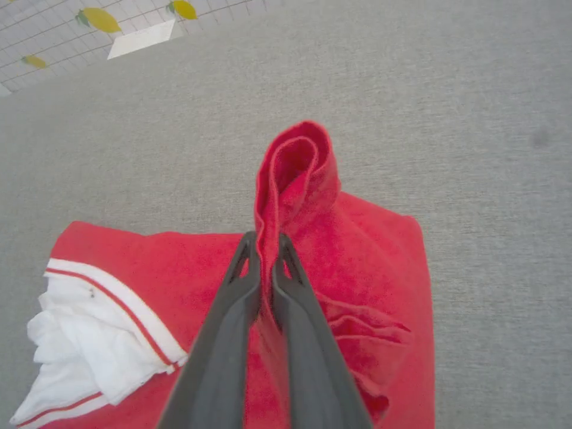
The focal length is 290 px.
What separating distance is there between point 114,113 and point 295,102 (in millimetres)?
216

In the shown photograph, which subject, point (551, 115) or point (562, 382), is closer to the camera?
point (562, 382)

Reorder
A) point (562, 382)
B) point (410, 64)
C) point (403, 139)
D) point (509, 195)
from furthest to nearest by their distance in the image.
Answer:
point (410, 64)
point (403, 139)
point (509, 195)
point (562, 382)

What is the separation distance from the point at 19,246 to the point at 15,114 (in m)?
0.257

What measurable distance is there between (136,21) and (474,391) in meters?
1.076

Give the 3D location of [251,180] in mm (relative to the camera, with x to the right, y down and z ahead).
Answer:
(-29, -28, 243)

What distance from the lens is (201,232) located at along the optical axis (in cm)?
23.5

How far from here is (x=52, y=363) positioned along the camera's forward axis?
0.209 m

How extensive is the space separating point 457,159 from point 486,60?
100mm

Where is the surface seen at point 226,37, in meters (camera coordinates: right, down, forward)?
(-0.070, -0.213, 0.345)

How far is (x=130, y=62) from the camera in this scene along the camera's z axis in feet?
1.232

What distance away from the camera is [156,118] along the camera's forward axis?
0.302 m

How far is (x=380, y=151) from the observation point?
0.229 m

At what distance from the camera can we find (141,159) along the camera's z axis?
28.1 centimetres

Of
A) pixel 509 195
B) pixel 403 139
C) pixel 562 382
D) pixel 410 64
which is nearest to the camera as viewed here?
pixel 562 382

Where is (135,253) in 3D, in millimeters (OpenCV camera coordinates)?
(-119, 31, 223)

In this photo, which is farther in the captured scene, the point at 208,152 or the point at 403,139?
the point at 208,152

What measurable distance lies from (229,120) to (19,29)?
3.459 feet

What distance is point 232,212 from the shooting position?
23.6cm

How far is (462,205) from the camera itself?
202mm

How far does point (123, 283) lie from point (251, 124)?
0.172 meters

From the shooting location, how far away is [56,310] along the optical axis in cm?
21.1

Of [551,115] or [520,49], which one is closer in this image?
[551,115]
